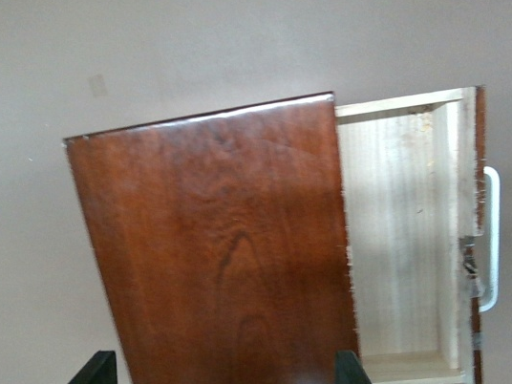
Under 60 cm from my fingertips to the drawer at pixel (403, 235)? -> yes
